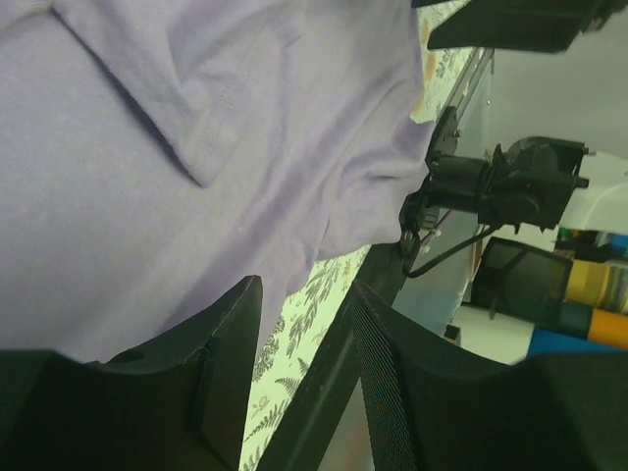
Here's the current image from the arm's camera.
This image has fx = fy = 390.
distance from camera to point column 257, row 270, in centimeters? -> 22.8 centimeters
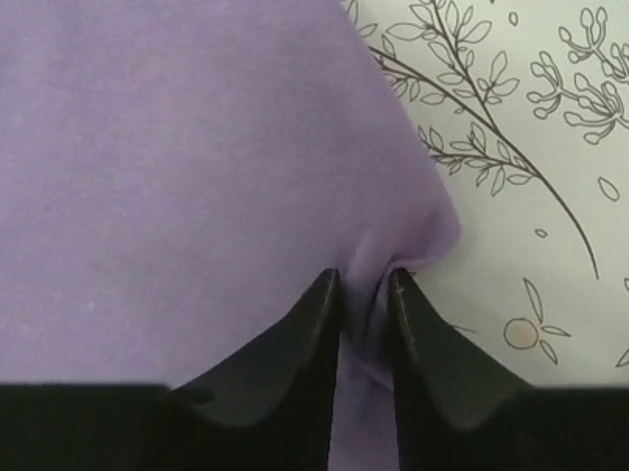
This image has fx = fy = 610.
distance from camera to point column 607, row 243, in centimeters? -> 14.5 centimeters
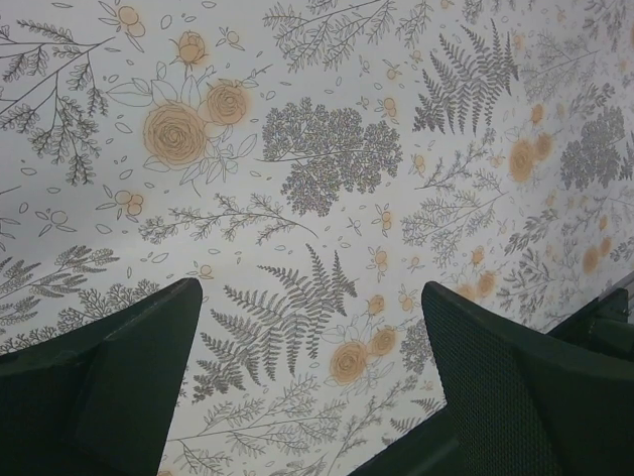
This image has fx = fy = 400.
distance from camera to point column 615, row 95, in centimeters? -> 51.3 centimeters
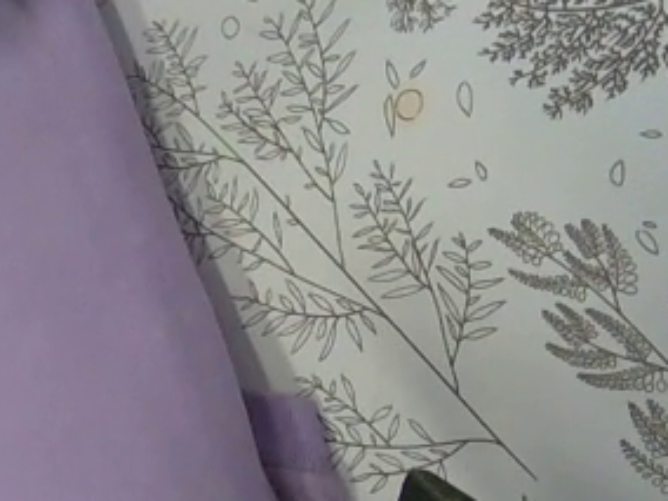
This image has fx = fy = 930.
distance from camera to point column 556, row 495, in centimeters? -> 20.5 centimeters
